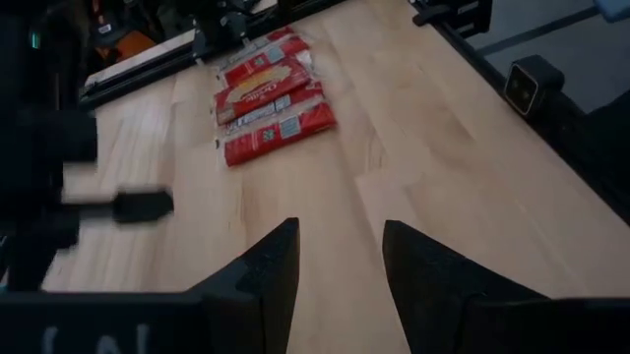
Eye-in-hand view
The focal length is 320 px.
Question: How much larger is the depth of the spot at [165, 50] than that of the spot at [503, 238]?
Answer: The depth of the spot at [165, 50] exceeds that of the spot at [503, 238] by 19.3 inches.

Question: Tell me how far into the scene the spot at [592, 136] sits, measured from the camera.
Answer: The spot at [592, 136] appears at a camera distance of 11.4 inches.

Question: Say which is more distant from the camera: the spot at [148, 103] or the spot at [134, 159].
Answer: Of the spot at [148, 103] and the spot at [134, 159], the one farther from the camera is the spot at [148, 103].

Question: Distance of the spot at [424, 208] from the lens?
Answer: By my estimate, the spot at [424, 208] is 12.7 inches from the camera.

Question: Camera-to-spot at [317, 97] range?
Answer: Relative to the camera, the spot at [317, 97] sits at a depth of 18.1 inches.

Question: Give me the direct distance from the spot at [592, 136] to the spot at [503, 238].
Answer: The straight-line distance between the spot at [592, 136] and the spot at [503, 238] is 5.0 inches.

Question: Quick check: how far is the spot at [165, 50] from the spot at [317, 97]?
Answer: The Euclidean distance from the spot at [165, 50] to the spot at [317, 97] measures 20.7 inches.

